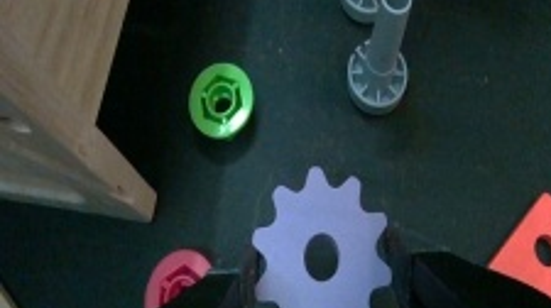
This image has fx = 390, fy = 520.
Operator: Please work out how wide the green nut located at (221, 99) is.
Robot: ~34 mm
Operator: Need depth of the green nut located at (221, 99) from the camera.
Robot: ~213 mm
